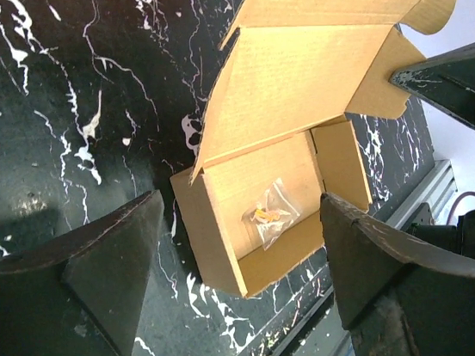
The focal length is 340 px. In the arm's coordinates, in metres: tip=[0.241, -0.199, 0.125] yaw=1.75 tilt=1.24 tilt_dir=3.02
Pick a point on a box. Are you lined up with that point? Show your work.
Box: at (317, 51)
Spot straight below the gripper: (127, 215)
Offset right in the picture ~ 0.069 m
Offset up in the picture ~ 0.106 m
Picture right, in the arm's axes = (cos(yaw), sin(yaw)) = (cos(1.75), sin(1.75)) = (-0.178, 0.984)
Picture up, in the arm's axes = (-sin(yaw), cos(yaw)) = (-0.984, -0.178)
Move = offset right * picture right + offset up * picture up = 0.069 * (-0.178, 0.984) + 0.106 * (-0.984, -0.178) = (-0.117, 0.049) m
New position = tip + move = (0.241, -0.199) + (-0.117, 0.049) = (0.124, -0.150) m
Length of the move = sqrt((-0.117)**2 + 0.049**2) = 0.127 m
Lined up (within 0.02 m)? 0.127 >= 0.02, so no
